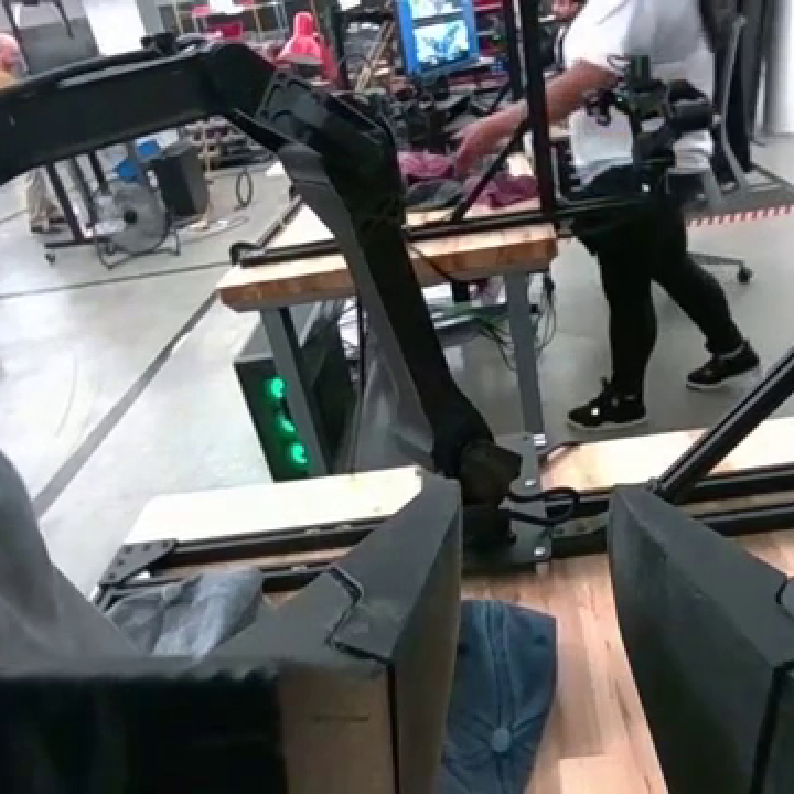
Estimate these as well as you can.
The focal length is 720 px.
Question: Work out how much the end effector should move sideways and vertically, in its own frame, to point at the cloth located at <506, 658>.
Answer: Right: 0.009 m and down: 0.297 m.

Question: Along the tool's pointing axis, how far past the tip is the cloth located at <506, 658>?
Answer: Approx. 0.328 m.

